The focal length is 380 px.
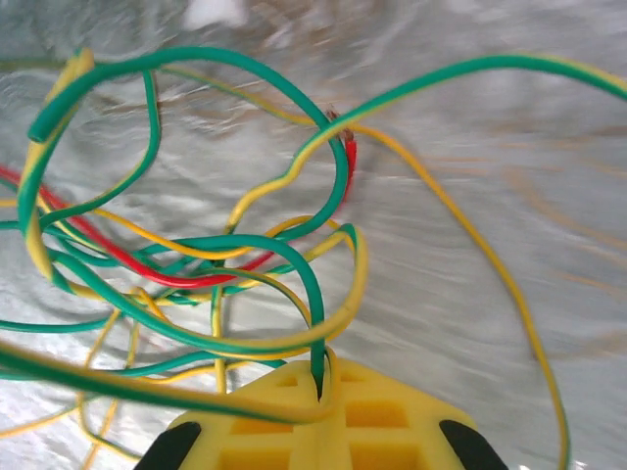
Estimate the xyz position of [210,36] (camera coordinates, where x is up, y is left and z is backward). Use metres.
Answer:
(0.066, 0.035, -0.126)

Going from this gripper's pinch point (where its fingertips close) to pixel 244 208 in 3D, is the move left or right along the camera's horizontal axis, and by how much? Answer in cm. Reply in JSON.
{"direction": "left", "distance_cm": 2.3}

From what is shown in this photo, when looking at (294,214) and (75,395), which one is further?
(75,395)

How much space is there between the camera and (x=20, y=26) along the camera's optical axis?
148mm

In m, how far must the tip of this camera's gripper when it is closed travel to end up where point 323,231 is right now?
0.043

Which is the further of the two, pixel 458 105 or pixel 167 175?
pixel 167 175

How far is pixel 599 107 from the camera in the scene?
0.096 metres

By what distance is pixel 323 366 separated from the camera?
85 mm

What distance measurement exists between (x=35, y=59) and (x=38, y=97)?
1.5 centimetres

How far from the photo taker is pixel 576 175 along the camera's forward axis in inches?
3.84

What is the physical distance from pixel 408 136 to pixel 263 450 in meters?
0.086

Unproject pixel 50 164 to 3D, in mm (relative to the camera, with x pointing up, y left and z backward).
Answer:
(27, 100, -143)

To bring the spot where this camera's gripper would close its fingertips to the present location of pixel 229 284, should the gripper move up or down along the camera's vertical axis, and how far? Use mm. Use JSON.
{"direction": "up", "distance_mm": 20}

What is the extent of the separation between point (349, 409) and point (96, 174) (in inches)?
4.76

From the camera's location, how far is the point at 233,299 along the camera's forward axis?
122mm

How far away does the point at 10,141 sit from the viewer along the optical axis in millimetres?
148

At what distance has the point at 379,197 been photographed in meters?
0.111

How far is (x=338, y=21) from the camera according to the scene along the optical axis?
4.51 inches

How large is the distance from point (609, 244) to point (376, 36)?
8.4 cm

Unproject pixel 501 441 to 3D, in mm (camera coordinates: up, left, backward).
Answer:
(-55, -50, -101)

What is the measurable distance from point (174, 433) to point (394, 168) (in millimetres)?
84

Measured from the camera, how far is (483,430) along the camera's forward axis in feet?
0.337

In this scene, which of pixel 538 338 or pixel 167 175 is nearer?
pixel 538 338

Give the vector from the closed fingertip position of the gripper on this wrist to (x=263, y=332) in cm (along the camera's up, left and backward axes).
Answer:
(0.5, 1.7, -2.6)
